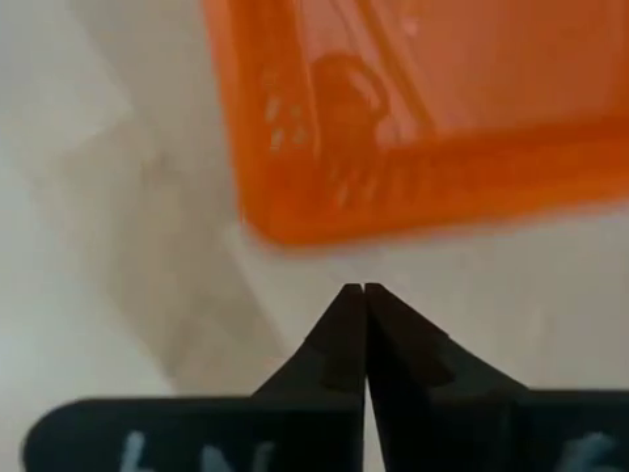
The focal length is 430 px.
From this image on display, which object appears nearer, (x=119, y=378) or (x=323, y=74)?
(x=323, y=74)

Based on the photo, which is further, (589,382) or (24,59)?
(589,382)

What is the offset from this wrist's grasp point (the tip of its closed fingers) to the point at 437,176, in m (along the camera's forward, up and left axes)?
(0.035, 0.039, -0.028)

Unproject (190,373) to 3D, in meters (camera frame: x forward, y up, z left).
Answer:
(0.160, -0.051, 0.046)

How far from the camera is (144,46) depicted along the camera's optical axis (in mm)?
136

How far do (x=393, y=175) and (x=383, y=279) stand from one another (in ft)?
0.123

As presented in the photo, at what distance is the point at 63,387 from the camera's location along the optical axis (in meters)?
0.161

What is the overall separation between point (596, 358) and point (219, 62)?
0.174 m

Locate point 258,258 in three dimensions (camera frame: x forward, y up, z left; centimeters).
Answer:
(15.1, -0.8, 2.0)

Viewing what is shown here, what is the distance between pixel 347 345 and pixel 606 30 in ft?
0.451

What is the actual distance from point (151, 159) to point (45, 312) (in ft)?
0.228

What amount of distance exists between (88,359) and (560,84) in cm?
19.2

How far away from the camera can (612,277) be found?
0.153 metres

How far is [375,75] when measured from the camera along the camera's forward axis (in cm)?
13.7

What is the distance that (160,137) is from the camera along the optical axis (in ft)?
0.465

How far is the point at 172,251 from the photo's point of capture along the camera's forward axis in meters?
0.150

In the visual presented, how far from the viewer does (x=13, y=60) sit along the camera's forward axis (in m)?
0.136

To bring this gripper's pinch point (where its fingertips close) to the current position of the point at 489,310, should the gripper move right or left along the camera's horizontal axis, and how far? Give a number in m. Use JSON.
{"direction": "right", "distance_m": 0.051}

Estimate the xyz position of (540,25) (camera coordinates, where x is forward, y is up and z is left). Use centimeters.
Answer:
(13.3, 6.7, -7.2)

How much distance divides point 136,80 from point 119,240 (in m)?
0.054

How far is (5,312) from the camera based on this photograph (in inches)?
6.10

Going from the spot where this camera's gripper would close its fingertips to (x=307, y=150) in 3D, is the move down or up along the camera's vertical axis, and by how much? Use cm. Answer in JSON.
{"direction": "up", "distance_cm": 4.7}

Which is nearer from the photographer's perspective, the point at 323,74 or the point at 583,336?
the point at 323,74

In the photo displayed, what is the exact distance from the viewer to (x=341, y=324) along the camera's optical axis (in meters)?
0.079

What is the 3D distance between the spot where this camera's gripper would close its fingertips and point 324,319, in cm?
2.9
